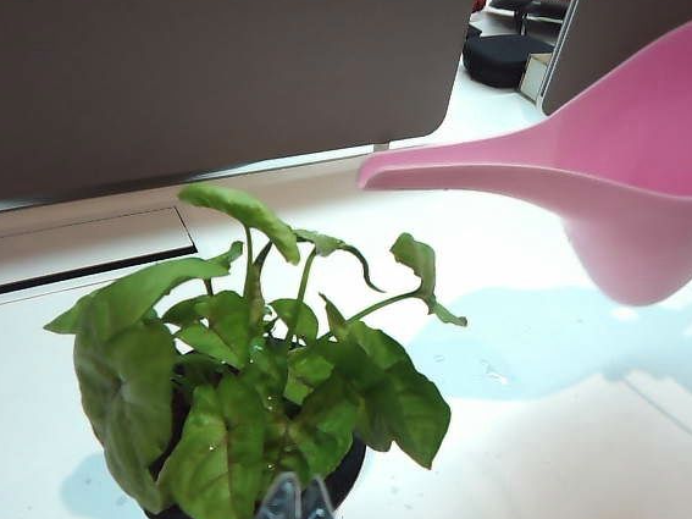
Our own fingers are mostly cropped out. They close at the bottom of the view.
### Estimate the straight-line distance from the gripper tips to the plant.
14.2 centimeters

